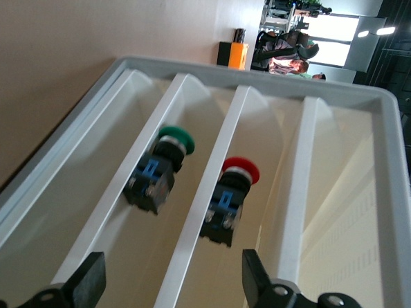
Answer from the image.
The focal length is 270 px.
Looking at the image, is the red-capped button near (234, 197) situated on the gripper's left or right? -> right
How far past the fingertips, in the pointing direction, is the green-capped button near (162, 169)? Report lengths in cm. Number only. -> 6.6
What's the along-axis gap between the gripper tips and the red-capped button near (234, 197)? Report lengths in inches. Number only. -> 2.8
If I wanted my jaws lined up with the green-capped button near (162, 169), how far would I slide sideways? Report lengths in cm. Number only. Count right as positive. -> -1.4
